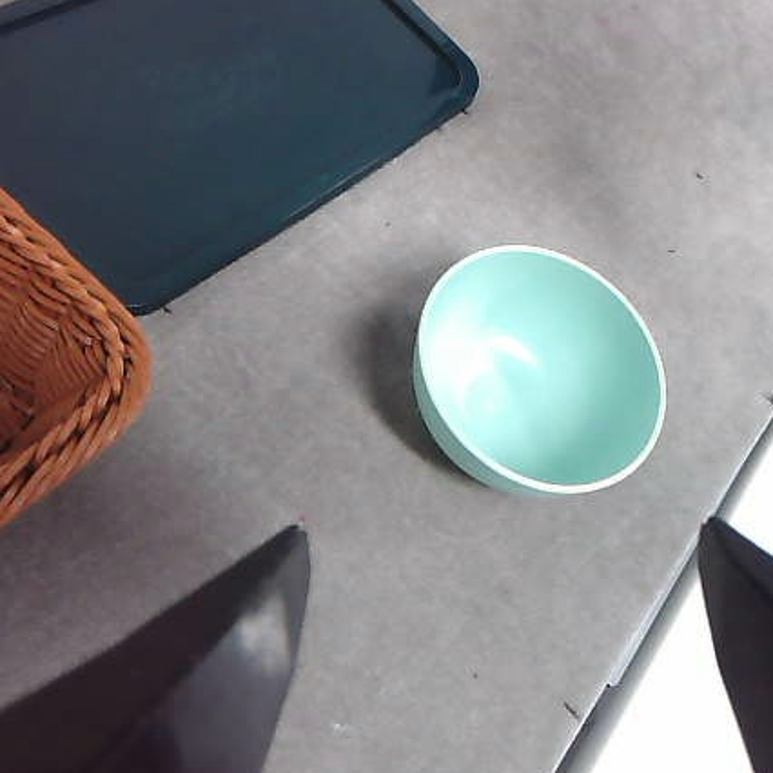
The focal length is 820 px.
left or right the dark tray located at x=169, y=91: Left
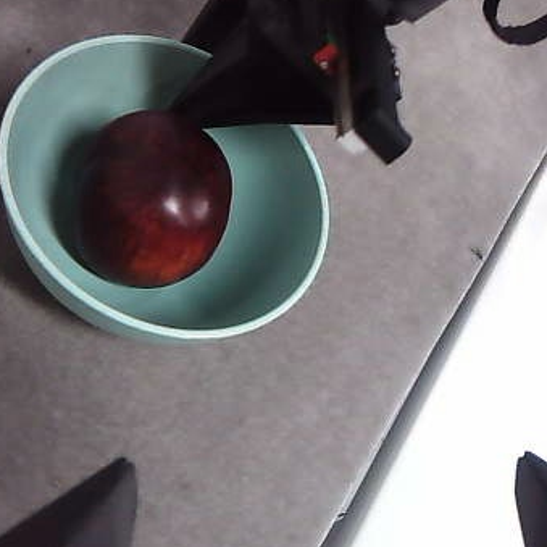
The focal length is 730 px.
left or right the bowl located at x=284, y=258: Left
